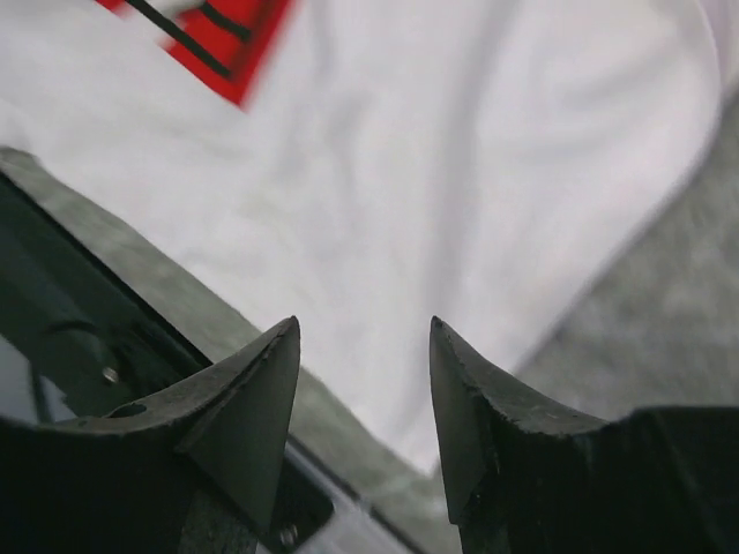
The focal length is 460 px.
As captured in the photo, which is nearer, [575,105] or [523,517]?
[523,517]

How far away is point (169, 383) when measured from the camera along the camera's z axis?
0.32 m

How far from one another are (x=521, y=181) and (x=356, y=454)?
204 millimetres

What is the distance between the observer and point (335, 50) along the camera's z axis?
24.3cm

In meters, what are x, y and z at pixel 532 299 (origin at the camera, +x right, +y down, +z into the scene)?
(0.085, 0.014, 0.249)

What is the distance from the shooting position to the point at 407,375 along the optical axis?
11.07 inches

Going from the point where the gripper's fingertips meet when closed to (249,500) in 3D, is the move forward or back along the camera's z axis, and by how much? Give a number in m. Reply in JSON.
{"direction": "back", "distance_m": 0.053}

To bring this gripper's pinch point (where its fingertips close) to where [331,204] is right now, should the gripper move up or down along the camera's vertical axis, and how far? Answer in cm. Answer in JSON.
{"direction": "up", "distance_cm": 5.9}

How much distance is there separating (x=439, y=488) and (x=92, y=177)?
31.3 centimetres

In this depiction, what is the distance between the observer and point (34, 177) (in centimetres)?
32.2

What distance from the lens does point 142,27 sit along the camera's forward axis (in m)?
0.27

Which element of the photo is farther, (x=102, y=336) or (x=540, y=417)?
(x=102, y=336)

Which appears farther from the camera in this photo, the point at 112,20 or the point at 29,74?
the point at 29,74

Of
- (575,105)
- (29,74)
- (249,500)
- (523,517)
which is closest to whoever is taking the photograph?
(523,517)

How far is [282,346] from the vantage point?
124 millimetres

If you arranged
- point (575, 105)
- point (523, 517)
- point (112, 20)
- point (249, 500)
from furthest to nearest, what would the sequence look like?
point (112, 20), point (575, 105), point (249, 500), point (523, 517)

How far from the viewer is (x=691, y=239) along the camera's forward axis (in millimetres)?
222

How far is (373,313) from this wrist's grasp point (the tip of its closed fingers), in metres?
0.13

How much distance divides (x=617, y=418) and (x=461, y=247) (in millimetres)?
130

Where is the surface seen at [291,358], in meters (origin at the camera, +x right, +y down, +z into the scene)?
(-0.026, 0.025, 0.137)

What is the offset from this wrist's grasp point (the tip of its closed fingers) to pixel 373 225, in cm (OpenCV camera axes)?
(0.2, -4.7, 11.3)

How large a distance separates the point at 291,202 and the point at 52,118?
7.17 inches

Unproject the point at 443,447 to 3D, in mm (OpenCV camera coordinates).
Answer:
(17, 44, 115)

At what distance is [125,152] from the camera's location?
0.968ft

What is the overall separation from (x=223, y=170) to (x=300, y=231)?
0.201 ft

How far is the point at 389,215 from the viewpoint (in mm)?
258

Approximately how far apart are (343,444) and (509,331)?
0.452 ft
